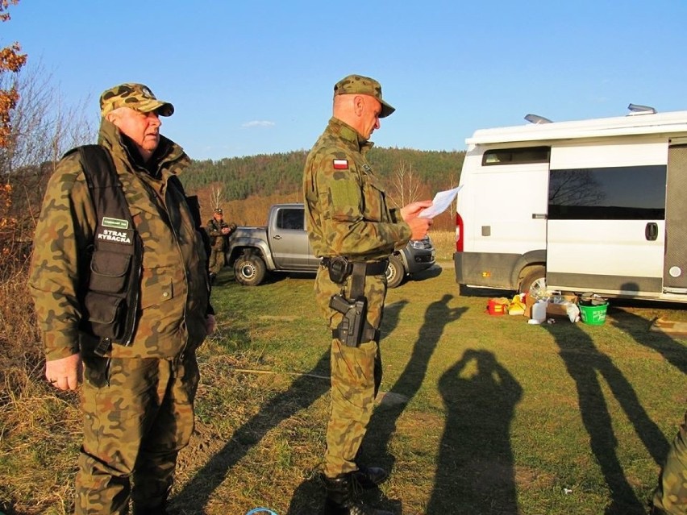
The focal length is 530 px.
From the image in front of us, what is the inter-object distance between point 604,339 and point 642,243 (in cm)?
169

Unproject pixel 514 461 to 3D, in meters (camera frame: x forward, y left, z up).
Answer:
(3.32, -1.08, -1.29)

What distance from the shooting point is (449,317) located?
7.79 meters

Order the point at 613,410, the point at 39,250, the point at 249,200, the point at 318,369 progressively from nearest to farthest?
the point at 39,250 < the point at 613,410 < the point at 318,369 < the point at 249,200

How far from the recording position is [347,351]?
272cm

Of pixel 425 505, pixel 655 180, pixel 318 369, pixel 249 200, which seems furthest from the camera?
pixel 249 200

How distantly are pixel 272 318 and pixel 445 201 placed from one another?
5417 mm

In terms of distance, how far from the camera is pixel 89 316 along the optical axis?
207 centimetres

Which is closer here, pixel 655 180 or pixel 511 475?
pixel 511 475

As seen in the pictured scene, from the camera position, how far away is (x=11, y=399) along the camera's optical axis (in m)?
3.62

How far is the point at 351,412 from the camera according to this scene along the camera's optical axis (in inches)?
108

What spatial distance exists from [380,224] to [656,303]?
7733mm

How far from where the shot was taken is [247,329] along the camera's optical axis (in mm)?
7016

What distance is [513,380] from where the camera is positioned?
485 centimetres

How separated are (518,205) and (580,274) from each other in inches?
51.6

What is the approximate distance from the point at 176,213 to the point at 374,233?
93 centimetres

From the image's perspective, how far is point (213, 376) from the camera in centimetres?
453

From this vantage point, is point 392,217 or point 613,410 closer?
point 392,217

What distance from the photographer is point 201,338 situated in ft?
8.10

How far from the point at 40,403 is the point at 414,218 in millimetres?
2875

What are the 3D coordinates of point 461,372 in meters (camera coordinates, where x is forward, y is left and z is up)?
(5.08, -1.14, -1.11)

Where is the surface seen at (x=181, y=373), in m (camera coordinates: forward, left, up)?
(2.37, 0.73, -0.52)

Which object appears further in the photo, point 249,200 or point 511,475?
point 249,200
